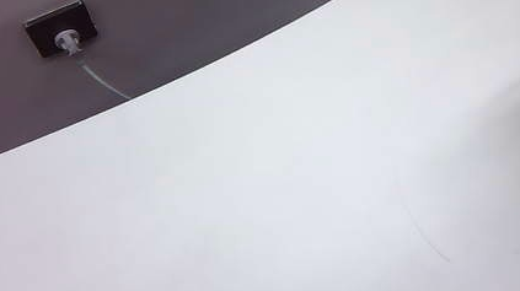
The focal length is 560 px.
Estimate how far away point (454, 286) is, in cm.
39.6
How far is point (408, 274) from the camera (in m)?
0.398
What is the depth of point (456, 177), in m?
0.436
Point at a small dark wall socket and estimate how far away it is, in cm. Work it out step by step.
Position in the image: (73, 16)
Edges: (33, 41), (90, 16)
Size in pixels = sqrt((90 - 33)^2 + (41 - 16)^2) = 62 px
Actual size: about 8.6 cm
Distance from the camera = focal length * actual size / size in pixels = 560 * 8.6 / 62 = 77.7 cm
